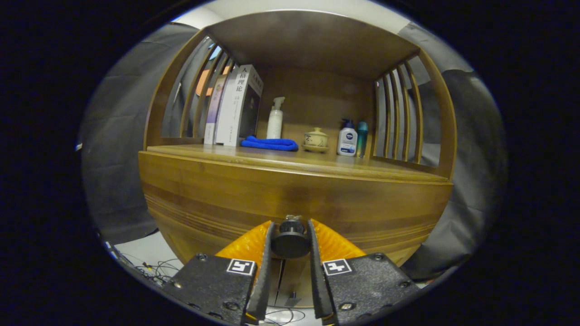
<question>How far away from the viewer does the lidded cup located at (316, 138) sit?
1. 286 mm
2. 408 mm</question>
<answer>2</answer>
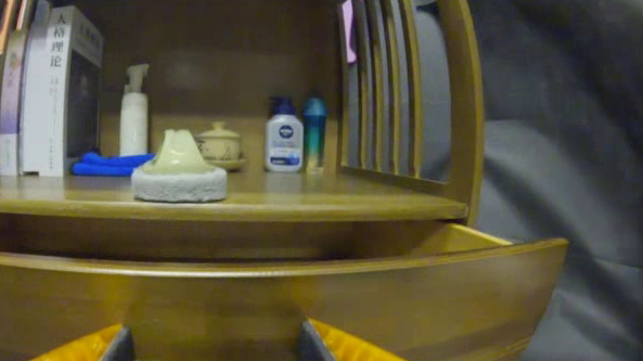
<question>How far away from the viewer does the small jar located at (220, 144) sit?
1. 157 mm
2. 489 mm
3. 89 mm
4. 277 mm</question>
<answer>2</answer>
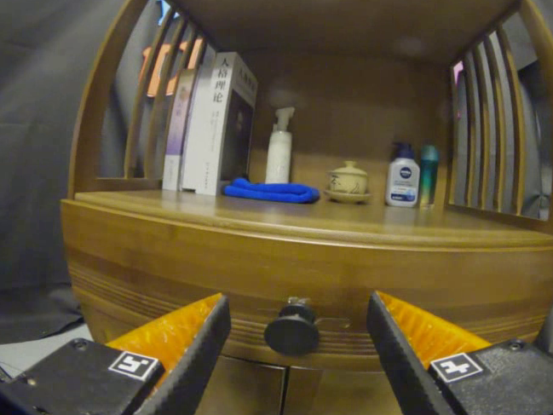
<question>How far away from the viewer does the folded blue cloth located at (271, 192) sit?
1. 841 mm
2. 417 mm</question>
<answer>2</answer>
